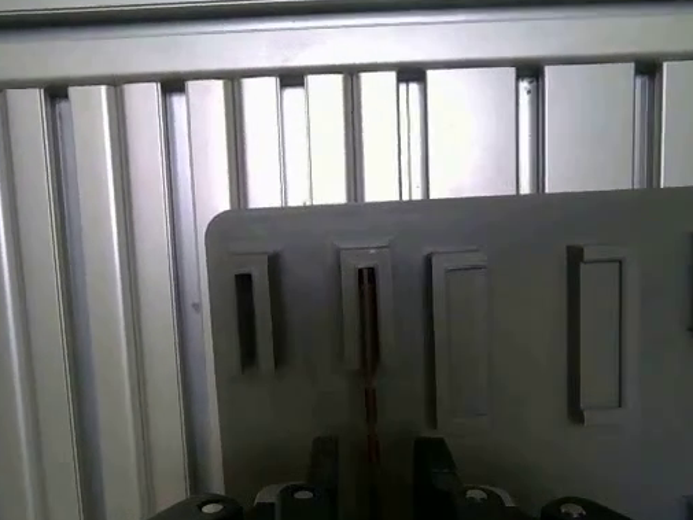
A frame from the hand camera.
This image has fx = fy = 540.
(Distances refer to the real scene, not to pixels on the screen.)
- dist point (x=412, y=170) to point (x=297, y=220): 4.3 cm
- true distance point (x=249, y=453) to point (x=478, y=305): 9.2 cm
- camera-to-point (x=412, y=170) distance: 18.6 cm
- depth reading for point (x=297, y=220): 17.7 cm
